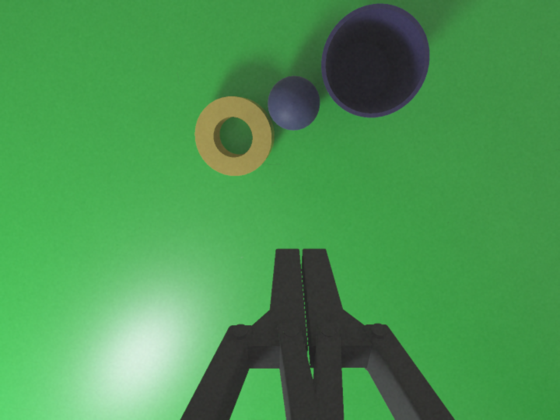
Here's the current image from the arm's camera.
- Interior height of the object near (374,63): 74 mm
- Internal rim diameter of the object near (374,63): 57 mm
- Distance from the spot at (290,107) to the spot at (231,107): 52 mm
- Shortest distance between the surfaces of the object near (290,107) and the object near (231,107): 4 mm
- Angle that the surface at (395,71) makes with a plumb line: 6°
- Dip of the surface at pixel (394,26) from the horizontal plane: 86°
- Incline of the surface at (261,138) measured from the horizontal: 0°
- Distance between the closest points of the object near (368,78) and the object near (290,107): 8 mm
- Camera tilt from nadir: 17°
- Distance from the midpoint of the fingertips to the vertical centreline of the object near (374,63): 92 mm
